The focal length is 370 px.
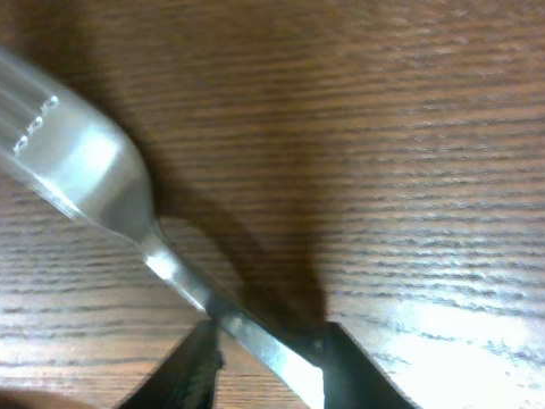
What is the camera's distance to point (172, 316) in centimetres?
10.5

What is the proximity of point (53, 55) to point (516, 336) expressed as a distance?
0.455 feet

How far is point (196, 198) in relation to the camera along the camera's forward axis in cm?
9.6

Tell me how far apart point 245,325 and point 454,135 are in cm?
7.1

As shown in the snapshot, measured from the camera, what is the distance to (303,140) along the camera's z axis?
0.09 meters

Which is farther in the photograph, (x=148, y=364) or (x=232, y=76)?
(x=148, y=364)

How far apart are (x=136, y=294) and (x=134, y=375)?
0.091ft

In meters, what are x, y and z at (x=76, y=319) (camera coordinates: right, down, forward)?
(-0.059, 0.034, 0.108)

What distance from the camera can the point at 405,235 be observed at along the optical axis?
9.3cm

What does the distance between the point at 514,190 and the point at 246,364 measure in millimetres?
85

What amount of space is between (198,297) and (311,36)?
71mm

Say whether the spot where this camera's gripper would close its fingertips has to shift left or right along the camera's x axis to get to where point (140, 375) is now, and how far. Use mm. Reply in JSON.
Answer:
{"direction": "left", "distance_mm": 39}

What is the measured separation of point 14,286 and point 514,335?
14.2 centimetres

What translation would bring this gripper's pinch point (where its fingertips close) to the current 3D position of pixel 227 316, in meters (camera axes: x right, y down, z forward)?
(-0.010, -0.004, 0.004)

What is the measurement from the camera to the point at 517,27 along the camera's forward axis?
7.9cm

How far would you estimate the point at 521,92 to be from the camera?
82mm

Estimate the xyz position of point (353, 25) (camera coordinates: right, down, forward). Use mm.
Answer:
(18, -40, 82)

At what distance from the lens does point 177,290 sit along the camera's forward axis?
10.1 cm

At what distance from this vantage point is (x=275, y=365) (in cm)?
10.1

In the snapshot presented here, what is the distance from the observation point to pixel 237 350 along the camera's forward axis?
106 mm

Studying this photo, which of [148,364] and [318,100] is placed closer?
[318,100]

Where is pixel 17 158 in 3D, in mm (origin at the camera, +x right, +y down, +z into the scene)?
(-63, -11, 88)

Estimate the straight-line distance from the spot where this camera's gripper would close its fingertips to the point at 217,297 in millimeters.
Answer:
17

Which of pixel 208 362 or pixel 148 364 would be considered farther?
pixel 148 364

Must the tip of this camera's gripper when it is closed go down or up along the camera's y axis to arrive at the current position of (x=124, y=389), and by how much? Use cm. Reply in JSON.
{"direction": "down", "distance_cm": 2.3}
